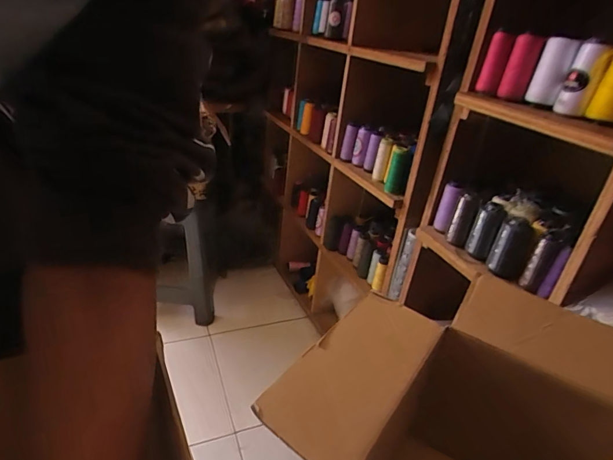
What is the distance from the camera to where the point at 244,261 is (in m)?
1.819

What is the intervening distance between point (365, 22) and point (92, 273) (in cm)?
99.8

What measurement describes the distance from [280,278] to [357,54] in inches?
38.51

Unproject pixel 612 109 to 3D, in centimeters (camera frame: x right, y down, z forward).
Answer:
(40.8, -16.1, 53.1)

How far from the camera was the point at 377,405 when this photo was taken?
1.313 ft

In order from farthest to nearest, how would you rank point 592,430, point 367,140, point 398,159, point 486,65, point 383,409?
point 367,140 → point 398,159 → point 486,65 → point 592,430 → point 383,409

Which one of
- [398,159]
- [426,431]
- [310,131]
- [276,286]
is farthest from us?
[276,286]

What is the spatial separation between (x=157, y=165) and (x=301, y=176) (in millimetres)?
1260

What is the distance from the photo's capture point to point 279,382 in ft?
1.368

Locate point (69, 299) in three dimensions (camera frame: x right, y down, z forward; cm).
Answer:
(-13.6, 4.0, 22.9)

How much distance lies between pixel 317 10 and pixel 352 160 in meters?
0.498

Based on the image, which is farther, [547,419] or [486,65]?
[486,65]

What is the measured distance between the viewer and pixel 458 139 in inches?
30.54

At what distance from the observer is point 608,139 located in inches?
19.96

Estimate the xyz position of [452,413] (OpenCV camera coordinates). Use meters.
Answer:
(0.216, 0.272, 0.589)

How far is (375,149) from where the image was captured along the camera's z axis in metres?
1.076

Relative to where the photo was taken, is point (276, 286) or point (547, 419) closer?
point (547, 419)

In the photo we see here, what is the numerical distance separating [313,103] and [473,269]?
82.4 cm

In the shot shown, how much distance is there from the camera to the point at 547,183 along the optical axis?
696mm

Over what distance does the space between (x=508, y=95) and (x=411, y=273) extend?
1.496ft

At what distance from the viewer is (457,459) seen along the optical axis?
593 millimetres

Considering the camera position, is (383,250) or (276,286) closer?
(383,250)

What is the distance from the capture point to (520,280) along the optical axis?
705 mm
